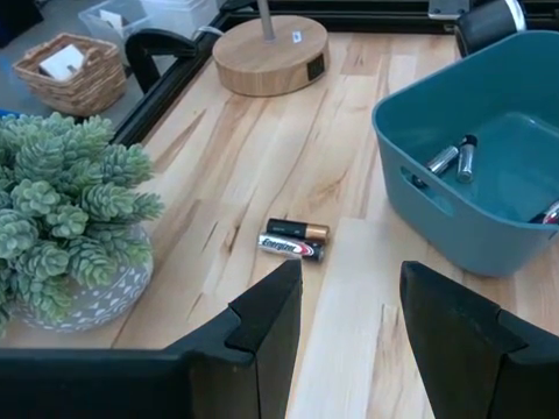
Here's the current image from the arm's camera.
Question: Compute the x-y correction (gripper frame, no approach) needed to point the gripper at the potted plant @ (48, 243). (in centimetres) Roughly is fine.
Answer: left 14 cm, then down 2 cm

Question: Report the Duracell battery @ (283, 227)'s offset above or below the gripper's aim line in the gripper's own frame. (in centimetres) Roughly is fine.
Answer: down 5 cm

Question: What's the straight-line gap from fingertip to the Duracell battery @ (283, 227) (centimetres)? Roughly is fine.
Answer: ~18 cm

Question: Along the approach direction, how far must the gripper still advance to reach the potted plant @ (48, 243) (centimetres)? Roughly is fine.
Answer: ~7 cm

